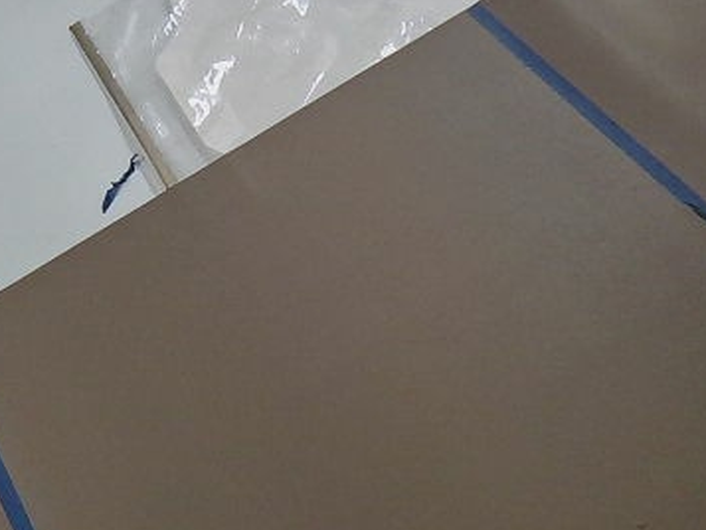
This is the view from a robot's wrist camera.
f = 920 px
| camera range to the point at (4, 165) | 738 mm. |
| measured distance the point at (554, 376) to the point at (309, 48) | 389 mm. |
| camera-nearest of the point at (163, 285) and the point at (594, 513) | The point at (594, 513). |
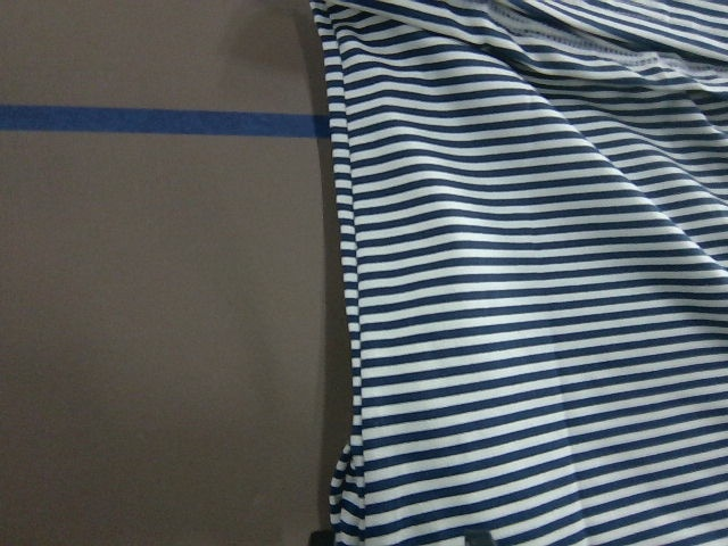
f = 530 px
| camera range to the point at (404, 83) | 211 mm. |
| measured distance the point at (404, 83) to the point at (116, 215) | 120 mm. |
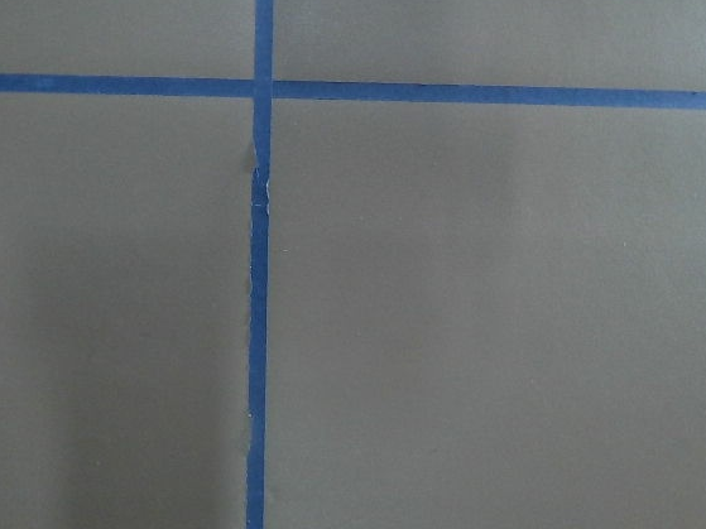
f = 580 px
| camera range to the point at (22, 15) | 317 mm. |
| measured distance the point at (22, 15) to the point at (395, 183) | 226 mm. |
